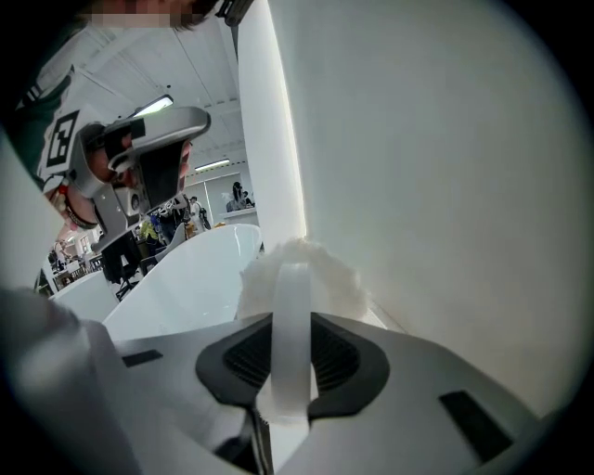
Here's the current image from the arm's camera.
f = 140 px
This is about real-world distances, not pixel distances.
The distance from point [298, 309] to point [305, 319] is 0.9 cm.
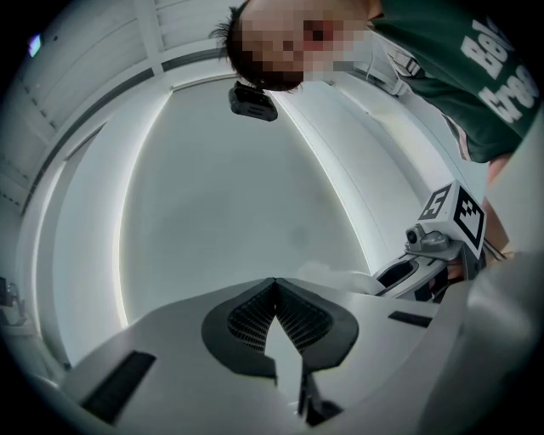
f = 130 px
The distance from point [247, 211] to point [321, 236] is 21.1 cm.
